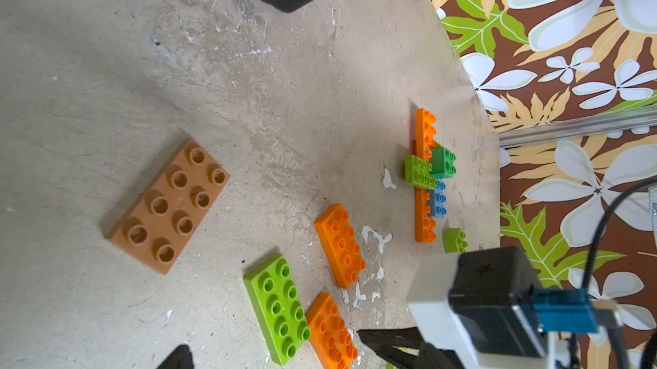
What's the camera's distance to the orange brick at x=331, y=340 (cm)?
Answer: 23.9 centimetres
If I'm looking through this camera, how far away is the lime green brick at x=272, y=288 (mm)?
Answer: 195 millimetres
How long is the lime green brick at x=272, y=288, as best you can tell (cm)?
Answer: 6.4 centimetres
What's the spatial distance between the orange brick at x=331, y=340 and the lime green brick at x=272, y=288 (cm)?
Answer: 8.0 centimetres
